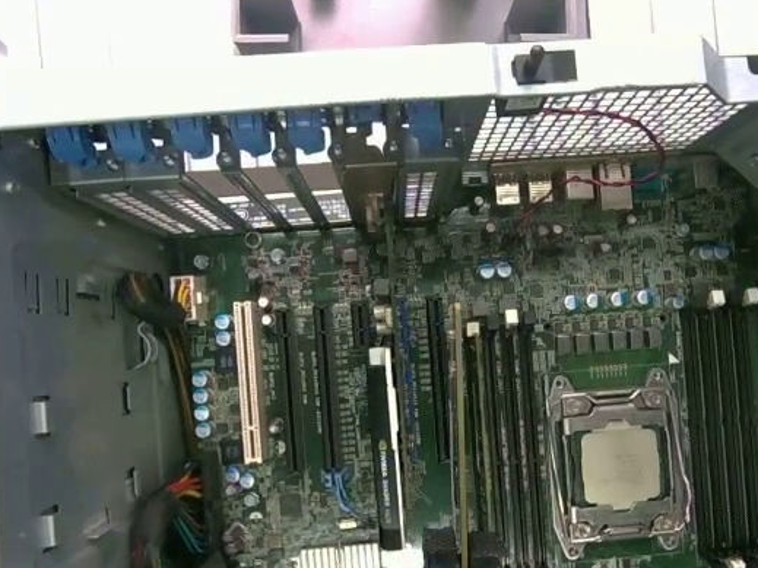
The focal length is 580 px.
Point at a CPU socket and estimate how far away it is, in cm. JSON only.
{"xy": [619, 486], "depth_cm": 31.9}
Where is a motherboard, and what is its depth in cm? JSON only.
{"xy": [529, 375], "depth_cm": 32.2}
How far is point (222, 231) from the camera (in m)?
0.311
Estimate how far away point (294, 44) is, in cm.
30.6
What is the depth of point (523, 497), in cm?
32.1
